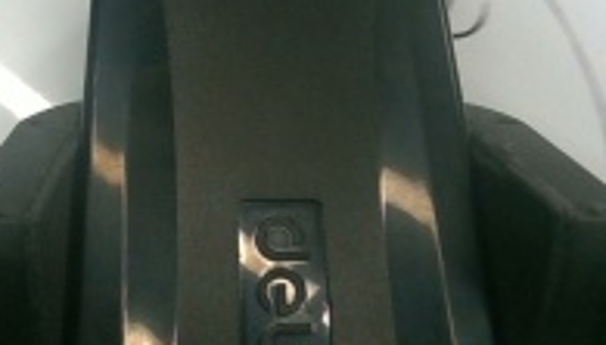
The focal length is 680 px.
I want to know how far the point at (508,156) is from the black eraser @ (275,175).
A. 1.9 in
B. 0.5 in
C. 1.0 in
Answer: C
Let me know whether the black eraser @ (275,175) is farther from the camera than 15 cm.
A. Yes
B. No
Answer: B
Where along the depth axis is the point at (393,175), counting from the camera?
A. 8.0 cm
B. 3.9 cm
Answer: A
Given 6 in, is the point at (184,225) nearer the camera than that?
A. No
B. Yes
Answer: B
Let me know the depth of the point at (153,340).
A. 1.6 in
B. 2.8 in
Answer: B
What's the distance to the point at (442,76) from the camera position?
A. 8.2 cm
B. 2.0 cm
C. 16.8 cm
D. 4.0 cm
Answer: A
